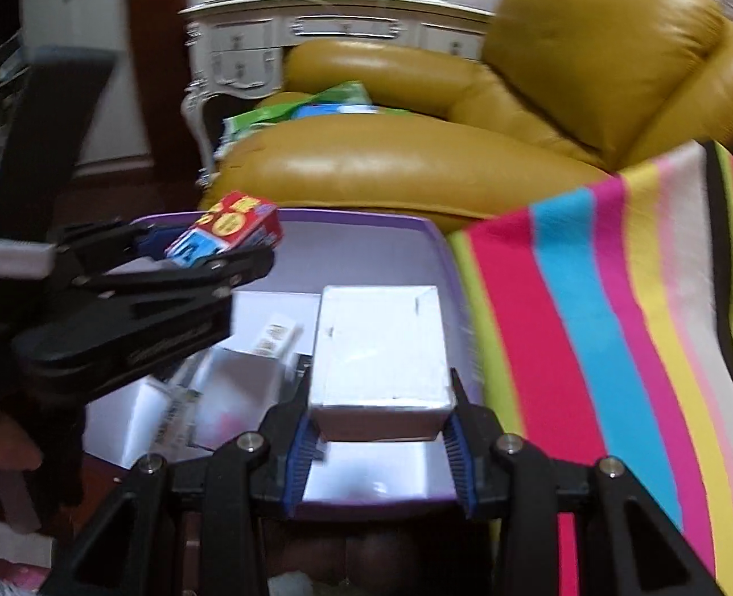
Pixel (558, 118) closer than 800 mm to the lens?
Yes
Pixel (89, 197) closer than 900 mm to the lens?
No
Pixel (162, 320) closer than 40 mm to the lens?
No
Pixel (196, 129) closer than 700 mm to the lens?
No
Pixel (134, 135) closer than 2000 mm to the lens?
Yes
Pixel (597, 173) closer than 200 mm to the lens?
No
